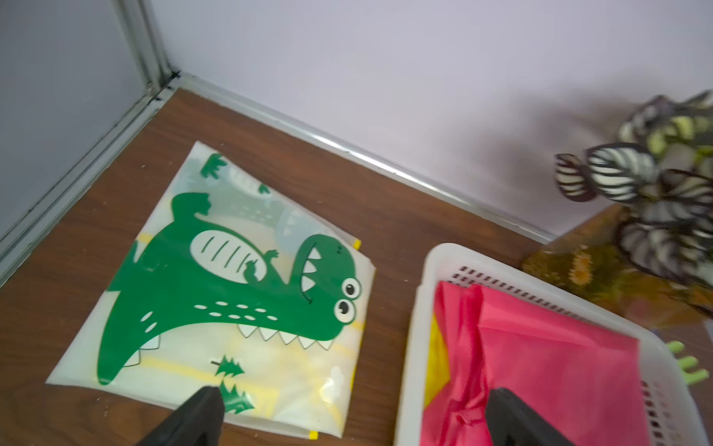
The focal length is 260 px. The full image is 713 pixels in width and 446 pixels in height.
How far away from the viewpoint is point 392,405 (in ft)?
0.956

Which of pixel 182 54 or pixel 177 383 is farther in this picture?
pixel 182 54

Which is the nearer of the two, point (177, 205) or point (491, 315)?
point (177, 205)

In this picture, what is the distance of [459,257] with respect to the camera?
29.3cm

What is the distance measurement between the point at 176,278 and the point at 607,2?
0.483m

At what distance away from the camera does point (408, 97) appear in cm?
39.8

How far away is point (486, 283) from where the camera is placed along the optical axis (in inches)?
12.34

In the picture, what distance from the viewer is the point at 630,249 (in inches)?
10.13

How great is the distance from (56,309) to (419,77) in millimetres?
473

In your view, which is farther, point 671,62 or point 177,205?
point 671,62

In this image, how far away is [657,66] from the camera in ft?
1.017

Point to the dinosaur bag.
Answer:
(224, 294)

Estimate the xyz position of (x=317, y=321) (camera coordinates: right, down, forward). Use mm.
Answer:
(-41, 97, 270)

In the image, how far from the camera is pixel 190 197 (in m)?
0.251

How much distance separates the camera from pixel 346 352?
0.893 feet

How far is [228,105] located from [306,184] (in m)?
0.183

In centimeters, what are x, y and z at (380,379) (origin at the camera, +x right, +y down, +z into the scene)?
(2.9, 17.4, 30.1)

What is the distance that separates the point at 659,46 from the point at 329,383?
1.587ft
